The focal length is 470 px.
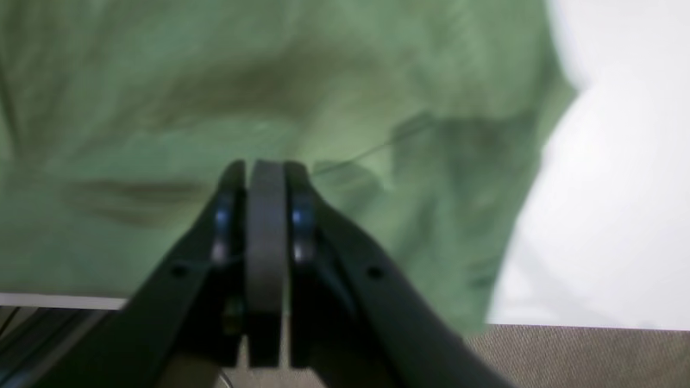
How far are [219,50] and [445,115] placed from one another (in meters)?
0.087

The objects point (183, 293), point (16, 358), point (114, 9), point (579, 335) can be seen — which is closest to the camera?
point (183, 293)

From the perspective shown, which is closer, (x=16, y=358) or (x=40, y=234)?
(x=40, y=234)

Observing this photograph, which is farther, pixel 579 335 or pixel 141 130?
pixel 579 335

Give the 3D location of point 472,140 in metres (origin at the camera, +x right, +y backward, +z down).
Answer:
(0.045, -0.185, -0.019)

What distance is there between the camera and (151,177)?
7.51 inches

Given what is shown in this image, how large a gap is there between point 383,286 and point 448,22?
0.411ft

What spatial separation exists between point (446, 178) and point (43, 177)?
167 millimetres

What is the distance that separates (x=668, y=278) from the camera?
190 millimetres

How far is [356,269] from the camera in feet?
0.269

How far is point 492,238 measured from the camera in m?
0.195

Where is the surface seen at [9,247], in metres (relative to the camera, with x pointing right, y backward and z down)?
(-0.154, -0.196, 0.024)

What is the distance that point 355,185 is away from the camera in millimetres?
188

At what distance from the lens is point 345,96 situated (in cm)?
18.3

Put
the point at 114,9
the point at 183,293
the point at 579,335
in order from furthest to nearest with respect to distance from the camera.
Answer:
the point at 579,335, the point at 114,9, the point at 183,293

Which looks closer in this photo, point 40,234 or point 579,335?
point 40,234

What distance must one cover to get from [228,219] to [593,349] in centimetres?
114.6

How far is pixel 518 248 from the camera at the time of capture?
0.645ft

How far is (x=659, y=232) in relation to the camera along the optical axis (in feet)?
0.605

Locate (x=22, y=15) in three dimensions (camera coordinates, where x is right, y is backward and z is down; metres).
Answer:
(-0.123, -0.171, -0.069)

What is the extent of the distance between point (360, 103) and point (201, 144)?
0.065m

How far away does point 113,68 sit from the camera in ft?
0.581
